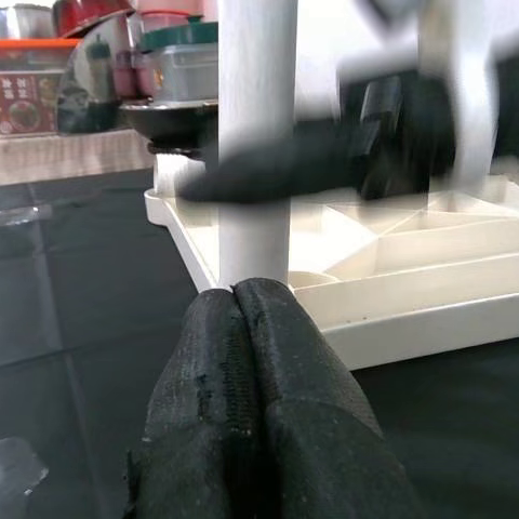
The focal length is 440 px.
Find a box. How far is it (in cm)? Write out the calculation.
Location: (14, 75)
Opposite edges: (17, 40), (19, 137)
Span in the image = √((19 - 17)² + (137 - 40)²) = 97 px
Physical span ≈ 24.1 cm
Depth = focal length · physical span / span in the image = 440 · 24.1 / 97 = 109.3 cm
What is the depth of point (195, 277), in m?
0.382
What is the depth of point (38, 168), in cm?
120.4
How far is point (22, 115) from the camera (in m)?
1.173
